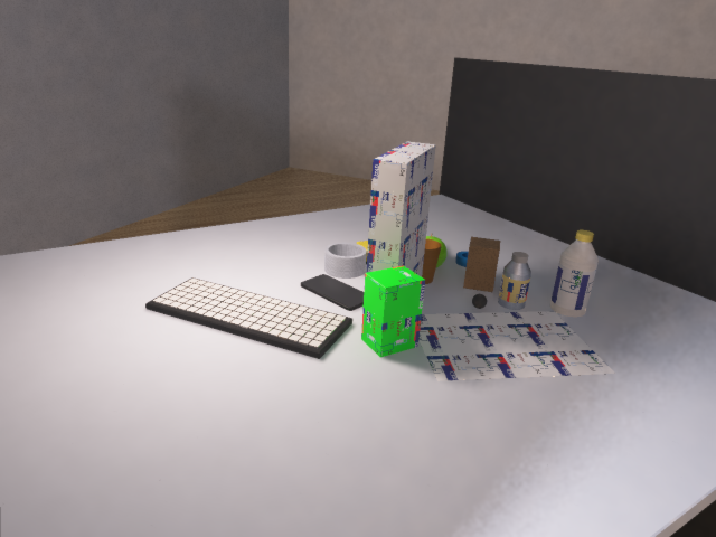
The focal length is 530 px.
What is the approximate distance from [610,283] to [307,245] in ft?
2.317

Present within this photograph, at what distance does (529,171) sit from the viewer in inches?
57.60

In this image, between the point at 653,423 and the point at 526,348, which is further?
the point at 526,348

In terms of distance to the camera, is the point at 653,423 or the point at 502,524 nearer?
the point at 502,524

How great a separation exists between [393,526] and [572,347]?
50.7cm

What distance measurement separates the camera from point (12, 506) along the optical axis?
1.845ft

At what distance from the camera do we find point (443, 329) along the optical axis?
0.951m

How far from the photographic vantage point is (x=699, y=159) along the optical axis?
42.95 inches

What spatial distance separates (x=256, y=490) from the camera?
1.960ft

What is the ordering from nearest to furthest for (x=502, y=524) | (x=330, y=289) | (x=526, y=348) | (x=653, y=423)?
1. (x=502, y=524)
2. (x=653, y=423)
3. (x=526, y=348)
4. (x=330, y=289)

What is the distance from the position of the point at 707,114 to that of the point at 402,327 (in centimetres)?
78.3

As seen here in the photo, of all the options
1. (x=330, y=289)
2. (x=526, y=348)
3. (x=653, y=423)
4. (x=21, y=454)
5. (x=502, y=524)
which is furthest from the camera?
(x=330, y=289)

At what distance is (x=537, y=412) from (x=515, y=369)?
0.342 feet

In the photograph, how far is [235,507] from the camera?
1.886 feet

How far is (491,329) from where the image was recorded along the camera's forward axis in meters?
0.960

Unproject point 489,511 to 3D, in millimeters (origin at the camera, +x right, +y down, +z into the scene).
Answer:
(146, 271, 586)

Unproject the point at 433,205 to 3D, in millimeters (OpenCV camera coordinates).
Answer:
(240, -201, 1669)

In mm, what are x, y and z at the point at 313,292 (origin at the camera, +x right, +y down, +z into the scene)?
(-89, 48, 1056)

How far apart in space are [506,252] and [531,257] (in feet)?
0.209

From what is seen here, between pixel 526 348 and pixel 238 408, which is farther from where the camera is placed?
pixel 526 348

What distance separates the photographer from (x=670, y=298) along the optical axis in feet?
3.675

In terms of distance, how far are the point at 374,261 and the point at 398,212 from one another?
101mm

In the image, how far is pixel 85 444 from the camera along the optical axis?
0.650 m
